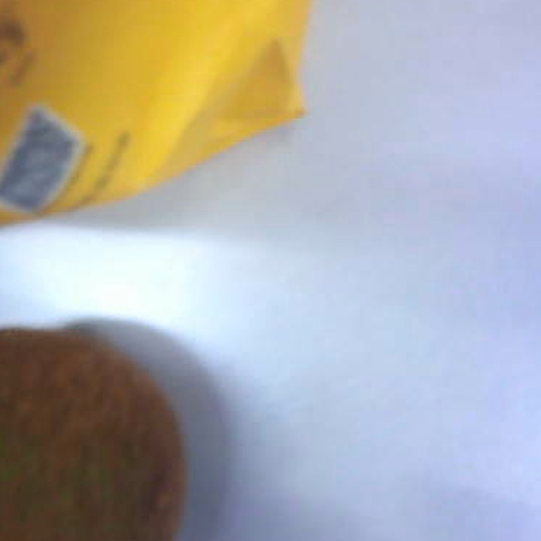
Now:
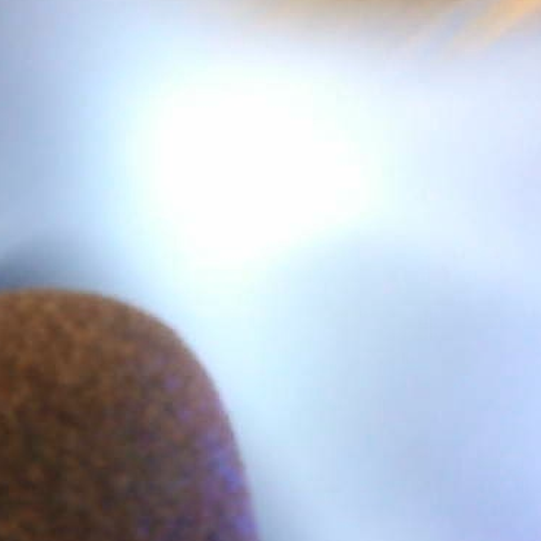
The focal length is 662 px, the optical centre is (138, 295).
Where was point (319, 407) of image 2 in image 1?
out of view
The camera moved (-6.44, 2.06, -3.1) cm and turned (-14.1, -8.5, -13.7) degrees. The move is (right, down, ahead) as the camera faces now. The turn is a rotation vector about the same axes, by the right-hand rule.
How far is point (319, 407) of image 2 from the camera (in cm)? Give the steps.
Same point in image 1: out of view, so can't triangulate
Estimated depth ~ 21.0 cm
